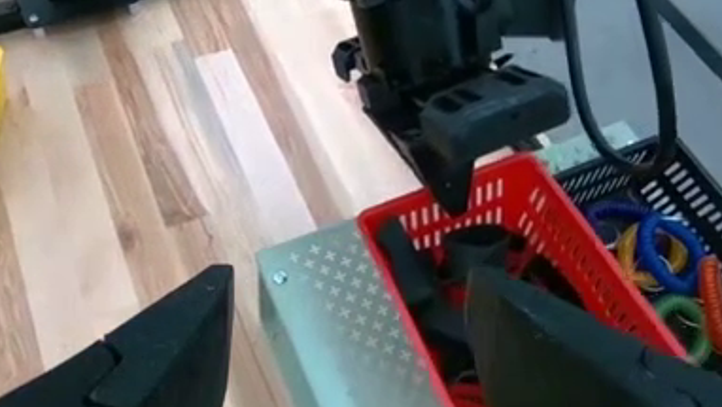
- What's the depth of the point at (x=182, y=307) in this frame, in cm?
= 8.4
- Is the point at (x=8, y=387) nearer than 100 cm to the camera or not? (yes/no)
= Yes
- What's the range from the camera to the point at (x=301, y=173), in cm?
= 60.8
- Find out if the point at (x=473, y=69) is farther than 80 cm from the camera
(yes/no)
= No
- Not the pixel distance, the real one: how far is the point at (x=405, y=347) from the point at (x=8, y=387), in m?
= 0.323
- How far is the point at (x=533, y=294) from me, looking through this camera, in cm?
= 9.6
